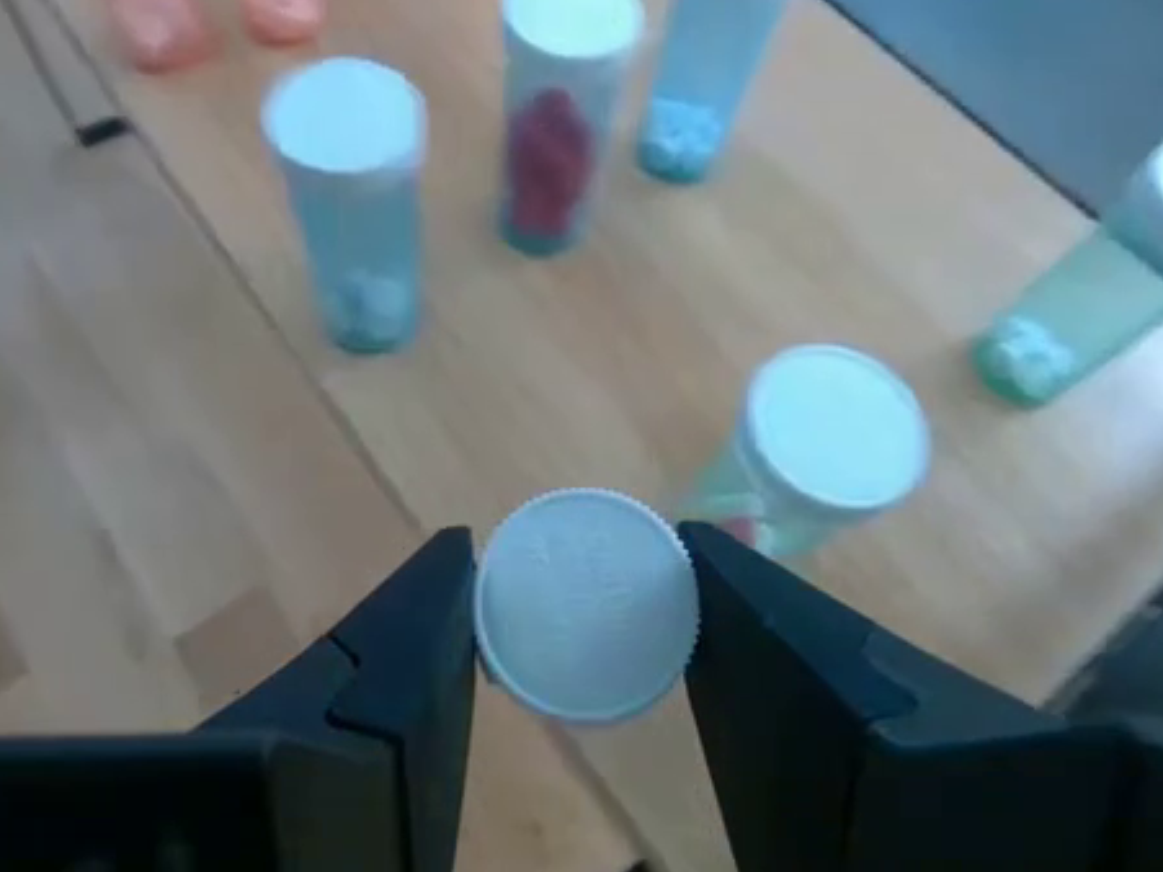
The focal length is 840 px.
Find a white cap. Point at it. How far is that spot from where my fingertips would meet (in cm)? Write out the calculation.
Where the fingertips would meet: pixel (585, 557), depth ~ 10.9 cm
White cap: pixel (586, 597), depth ~ 9.5 cm
Ahead = object depth - fingertip depth = 9.5 - 10.9 = -1.4 cm
Right of the fingertips ~ -0.1 cm
Down from the fingertips ~ 0.2 cm
Total distance = sqrt(ahead**2 + right**2 + down**2) = sqrt((-1.4)**2 + (-0.1)**2 + 0.2**2) = 1.4 cm
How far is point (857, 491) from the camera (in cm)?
11.6
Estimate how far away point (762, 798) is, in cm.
7.6
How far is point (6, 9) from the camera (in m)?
0.432
